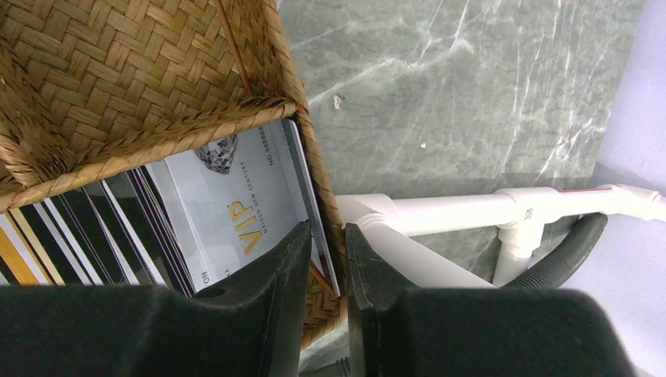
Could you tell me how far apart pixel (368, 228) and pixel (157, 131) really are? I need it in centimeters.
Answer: 10.7 centimeters
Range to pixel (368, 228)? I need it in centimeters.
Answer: 16.7 centimeters
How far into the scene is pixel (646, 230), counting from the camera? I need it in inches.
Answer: 15.1 inches
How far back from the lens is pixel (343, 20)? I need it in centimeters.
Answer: 19.3 centimeters
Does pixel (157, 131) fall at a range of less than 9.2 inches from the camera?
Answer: yes
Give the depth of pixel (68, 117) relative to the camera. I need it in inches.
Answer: 5.5 inches
